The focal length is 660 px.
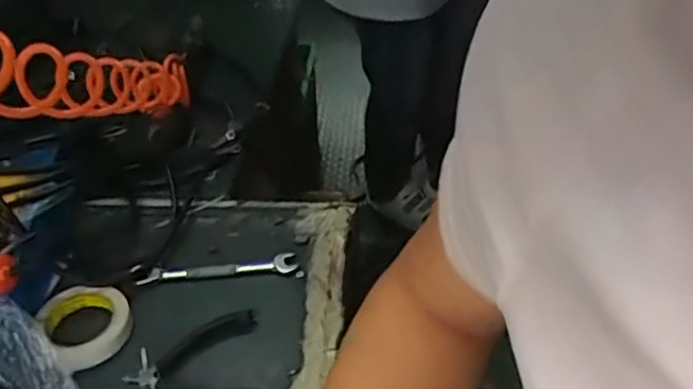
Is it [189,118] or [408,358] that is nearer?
[408,358]

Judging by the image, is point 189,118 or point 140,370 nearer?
point 140,370

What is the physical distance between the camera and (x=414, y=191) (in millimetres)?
2002

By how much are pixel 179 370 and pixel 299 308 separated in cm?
15.5

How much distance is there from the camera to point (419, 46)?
1.635 meters

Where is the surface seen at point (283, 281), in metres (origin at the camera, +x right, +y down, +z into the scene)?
(-0.078, 0.108, 0.814)

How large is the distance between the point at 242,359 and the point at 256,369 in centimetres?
2.0

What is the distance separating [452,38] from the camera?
166.1 centimetres

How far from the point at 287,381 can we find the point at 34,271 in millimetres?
343

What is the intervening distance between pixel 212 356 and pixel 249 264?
146 millimetres

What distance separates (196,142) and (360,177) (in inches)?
45.36

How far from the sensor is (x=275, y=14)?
1.530 meters

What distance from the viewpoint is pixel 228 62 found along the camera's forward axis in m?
1.423

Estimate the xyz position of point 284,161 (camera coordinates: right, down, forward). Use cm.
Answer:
(-18.7, -9.9, 200.2)

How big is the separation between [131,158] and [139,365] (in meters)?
0.357

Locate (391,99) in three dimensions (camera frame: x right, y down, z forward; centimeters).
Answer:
(11.2, -24.1, 169.2)

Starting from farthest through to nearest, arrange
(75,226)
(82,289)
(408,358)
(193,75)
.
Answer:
(193,75) → (75,226) → (82,289) → (408,358)

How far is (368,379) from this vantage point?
368 millimetres

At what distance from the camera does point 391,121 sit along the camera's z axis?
1.717 metres

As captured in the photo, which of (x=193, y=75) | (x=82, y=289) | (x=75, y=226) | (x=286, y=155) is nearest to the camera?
(x=82, y=289)

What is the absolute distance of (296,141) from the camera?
2007mm

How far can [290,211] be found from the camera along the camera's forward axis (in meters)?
0.908

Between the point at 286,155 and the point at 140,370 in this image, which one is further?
the point at 286,155
